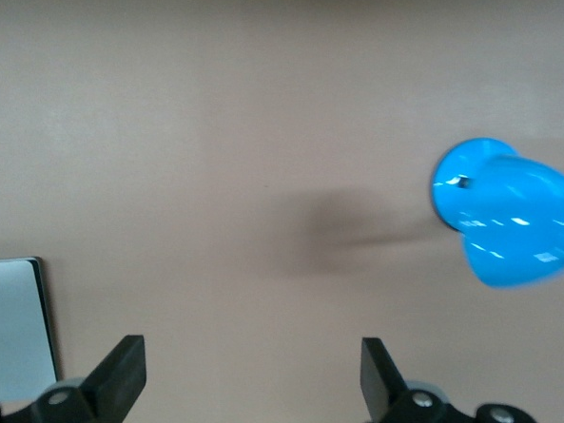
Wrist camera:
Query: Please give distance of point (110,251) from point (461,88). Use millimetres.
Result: Just about 553 mm.
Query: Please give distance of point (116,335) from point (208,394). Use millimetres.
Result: Just about 166 mm.
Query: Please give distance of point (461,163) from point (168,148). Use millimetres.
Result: Just about 418 mm.
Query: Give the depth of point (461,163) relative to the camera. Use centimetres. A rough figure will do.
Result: Around 53 cm.
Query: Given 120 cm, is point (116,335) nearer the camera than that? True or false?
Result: True.
